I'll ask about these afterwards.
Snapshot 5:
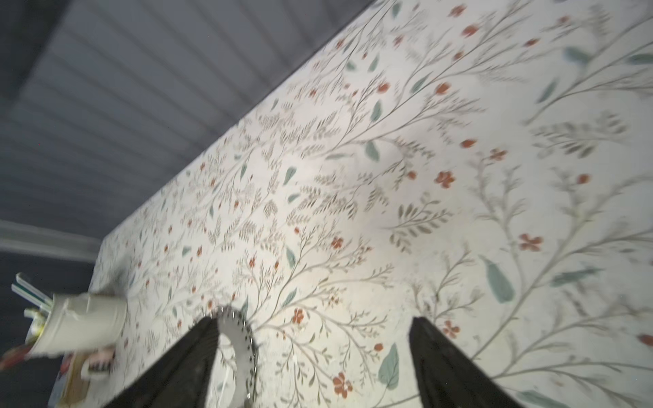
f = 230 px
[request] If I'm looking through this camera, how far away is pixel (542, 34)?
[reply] 0.218 m
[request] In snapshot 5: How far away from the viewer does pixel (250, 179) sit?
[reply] 0.399 m
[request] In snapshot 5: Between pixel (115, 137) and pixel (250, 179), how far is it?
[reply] 0.346 m
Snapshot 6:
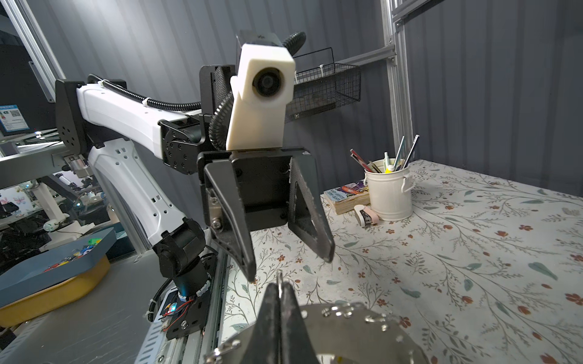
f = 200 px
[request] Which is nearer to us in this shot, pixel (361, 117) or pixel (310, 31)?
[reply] pixel (310, 31)
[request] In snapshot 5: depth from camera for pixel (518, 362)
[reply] 0.158 m
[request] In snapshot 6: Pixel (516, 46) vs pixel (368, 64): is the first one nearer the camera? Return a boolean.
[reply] true
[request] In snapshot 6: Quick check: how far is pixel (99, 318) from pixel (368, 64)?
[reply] 1.017 m
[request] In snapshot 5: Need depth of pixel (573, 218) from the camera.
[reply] 0.166 m
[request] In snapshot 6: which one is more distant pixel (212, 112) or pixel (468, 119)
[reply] pixel (468, 119)
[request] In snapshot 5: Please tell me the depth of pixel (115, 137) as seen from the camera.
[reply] 0.495 m
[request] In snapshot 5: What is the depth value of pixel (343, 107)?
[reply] 0.333 m
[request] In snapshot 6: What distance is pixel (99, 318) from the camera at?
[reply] 0.462 m
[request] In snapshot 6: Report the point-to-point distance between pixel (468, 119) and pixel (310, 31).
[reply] 0.522 m
